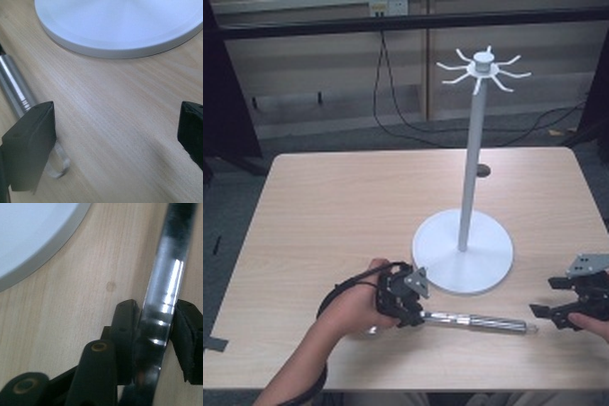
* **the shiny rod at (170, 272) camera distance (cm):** 8.6
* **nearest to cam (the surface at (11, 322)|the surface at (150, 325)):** surface at (150, 325)
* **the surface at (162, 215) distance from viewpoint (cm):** 12.1
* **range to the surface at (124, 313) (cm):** 8.6
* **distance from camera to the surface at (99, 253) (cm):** 12.3
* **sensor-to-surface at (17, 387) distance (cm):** 6.0
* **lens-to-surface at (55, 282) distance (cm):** 12.5
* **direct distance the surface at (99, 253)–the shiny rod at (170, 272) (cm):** 5.3
